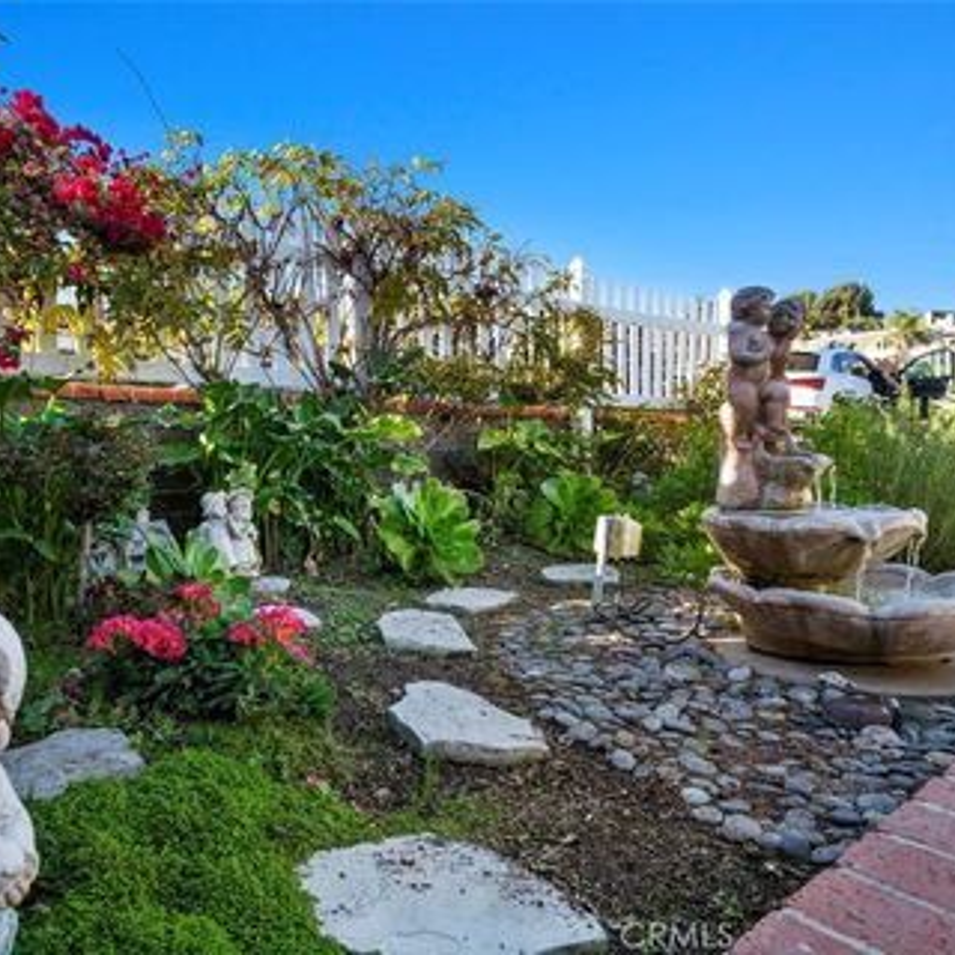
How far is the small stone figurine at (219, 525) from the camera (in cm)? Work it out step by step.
Edge pixels: (215, 491), (227, 568)
True size ≈ 35.0 cm
Apparent size = sqrt((227 - 215)^2 + (568 - 491)^2) = 78 px
Focal length ≈ 930 px
Depth = focal length * true size / apparent size = 930 * 35.0 / 78 = 417.3 cm
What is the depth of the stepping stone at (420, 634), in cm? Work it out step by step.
Edge pixels: (376, 626), (470, 637)
True size ≈ 36.3 cm
Apparent size = sqrt((470 - 376)^2 + (637 - 626)^2) = 95 px
Depth = focal length * true size / apparent size = 930 * 36.3 / 95 = 355.4 cm
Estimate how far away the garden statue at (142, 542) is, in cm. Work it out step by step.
Edge pixels: (125, 566), (170, 527)
True size ≈ 24.8 cm
Apparent size = sqrt((170 - 125)^2 + (566 - 527)^2) = 60 px
Depth = focal length * true size / apparent size = 930 * 24.8 / 60 = 384.4 cm
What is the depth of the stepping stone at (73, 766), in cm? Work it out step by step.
Edge pixels: (10, 778), (131, 743)
True size ≈ 28.8 cm
Apparent size = sqrt((131 - 10)^2 + (778 - 743)^2) = 126 px
Depth = focal length * true size / apparent size = 930 * 28.8 / 126 = 212.6 cm
